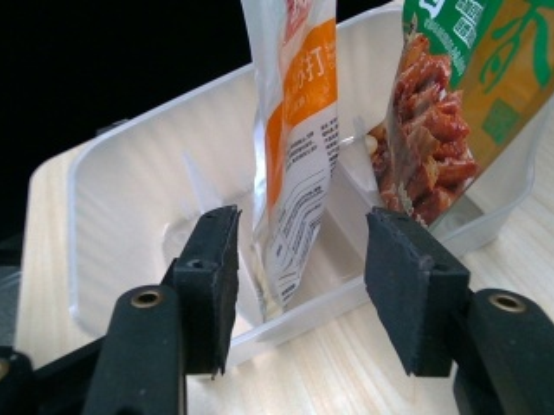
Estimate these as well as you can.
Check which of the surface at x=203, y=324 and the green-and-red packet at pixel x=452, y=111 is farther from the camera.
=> The green-and-red packet at pixel x=452, y=111
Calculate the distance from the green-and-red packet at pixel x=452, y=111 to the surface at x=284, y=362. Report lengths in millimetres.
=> 161 millimetres
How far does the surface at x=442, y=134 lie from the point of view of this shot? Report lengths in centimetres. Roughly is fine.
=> 17 centimetres
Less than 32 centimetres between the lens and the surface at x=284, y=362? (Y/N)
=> Y
